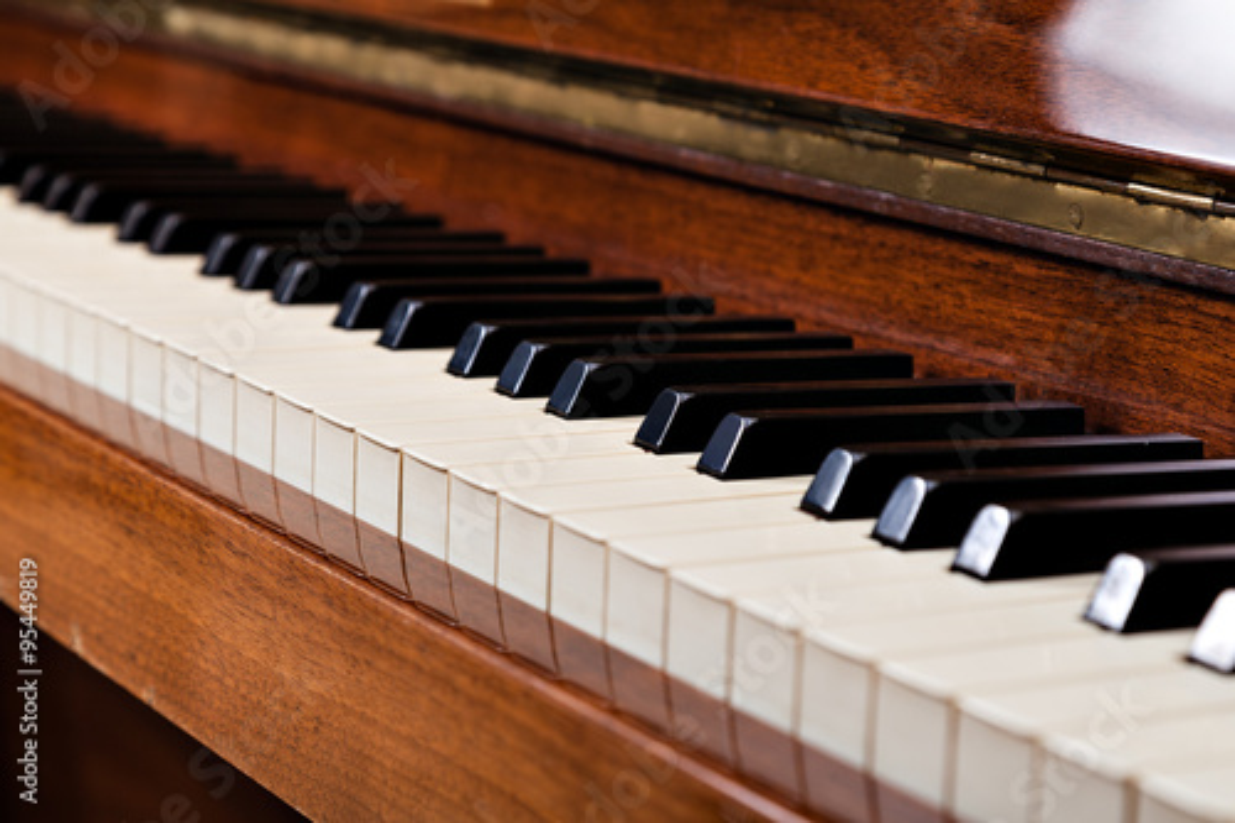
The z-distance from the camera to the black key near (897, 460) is 48.0cm.
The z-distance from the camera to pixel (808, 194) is 62.1cm.
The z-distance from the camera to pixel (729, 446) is 50.2cm.
